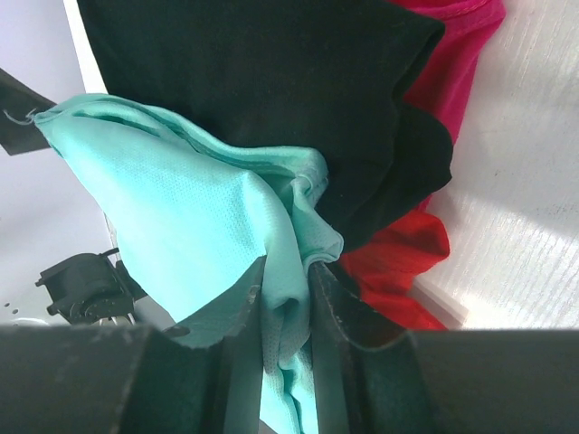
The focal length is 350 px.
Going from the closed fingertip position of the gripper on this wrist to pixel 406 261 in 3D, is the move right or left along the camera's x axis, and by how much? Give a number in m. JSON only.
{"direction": "right", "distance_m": 0.061}

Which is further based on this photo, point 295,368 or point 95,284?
point 95,284

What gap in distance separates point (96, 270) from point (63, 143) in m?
0.31

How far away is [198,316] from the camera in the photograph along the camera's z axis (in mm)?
85

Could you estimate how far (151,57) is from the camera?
16.5cm

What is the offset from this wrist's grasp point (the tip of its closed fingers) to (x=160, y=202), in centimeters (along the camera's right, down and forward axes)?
(-5.9, -2.6, 1.5)

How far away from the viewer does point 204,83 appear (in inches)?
5.85

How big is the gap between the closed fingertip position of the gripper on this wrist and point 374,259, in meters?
0.06

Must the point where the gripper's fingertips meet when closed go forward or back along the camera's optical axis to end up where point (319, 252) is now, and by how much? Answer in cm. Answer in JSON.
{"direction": "back", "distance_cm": 2.5}

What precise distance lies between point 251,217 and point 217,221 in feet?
0.06

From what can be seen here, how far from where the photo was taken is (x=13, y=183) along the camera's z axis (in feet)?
2.04

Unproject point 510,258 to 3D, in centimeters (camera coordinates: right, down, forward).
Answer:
(10.1, 1.7, 16.1)

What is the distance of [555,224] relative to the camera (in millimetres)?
143

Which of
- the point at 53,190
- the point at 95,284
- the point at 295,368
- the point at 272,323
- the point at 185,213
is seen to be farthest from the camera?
the point at 53,190

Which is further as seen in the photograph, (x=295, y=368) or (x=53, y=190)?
(x=53, y=190)

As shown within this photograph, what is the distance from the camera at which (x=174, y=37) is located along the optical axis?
147 millimetres

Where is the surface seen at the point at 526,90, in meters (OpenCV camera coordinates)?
(0.092, -0.051, 0.136)

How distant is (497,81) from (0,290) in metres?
0.85

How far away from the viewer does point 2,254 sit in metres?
0.65

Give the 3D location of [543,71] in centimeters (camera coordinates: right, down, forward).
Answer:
(9.4, -5.6, 13.0)

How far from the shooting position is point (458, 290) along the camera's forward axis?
0.613 ft

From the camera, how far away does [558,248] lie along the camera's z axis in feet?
0.48

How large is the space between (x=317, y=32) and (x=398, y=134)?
5.0cm

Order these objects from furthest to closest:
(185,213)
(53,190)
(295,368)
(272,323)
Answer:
(53,190), (185,213), (295,368), (272,323)

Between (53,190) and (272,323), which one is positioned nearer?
(272,323)

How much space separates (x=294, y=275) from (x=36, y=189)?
2.371ft

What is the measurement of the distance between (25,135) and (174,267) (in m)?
0.16
